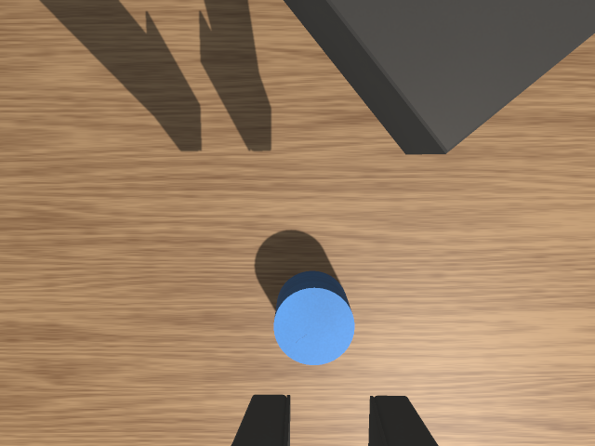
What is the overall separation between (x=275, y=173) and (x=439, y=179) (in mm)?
68

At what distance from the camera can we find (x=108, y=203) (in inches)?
7.57

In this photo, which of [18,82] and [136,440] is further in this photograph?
[136,440]

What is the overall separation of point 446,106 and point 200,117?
0.10 m

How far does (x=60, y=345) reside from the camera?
7.93 inches

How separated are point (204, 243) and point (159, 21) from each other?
0.09 metres

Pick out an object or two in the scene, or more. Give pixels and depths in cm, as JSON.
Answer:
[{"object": "cylinder", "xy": [313, 319], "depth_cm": 17.3}]

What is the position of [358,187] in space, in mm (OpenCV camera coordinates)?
(25, -15, 191)

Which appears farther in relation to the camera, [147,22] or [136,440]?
[136,440]

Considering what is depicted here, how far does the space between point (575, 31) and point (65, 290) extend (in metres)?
0.21

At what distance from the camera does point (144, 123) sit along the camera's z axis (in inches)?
7.39

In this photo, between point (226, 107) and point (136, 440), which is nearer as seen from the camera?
point (226, 107)

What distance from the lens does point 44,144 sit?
0.620 feet

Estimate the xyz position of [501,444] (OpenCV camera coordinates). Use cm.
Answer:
(9.3, 10.1, 20.8)

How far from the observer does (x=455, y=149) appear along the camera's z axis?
189 millimetres

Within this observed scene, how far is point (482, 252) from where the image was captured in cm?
19.5

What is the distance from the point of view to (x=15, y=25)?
182 millimetres

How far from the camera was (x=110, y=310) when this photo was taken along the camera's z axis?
0.20m
